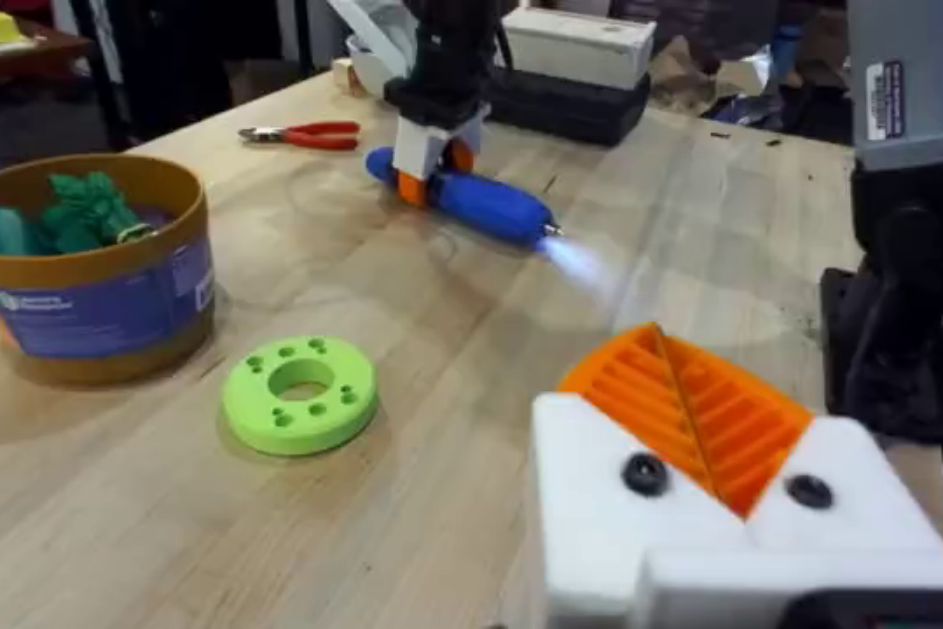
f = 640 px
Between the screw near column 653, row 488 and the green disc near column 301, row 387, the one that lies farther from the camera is the green disc.
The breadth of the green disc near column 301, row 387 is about 8.6 centimetres.
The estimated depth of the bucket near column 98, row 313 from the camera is 35.4 centimetres.
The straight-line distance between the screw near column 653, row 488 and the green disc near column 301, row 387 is 33.2 centimetres.
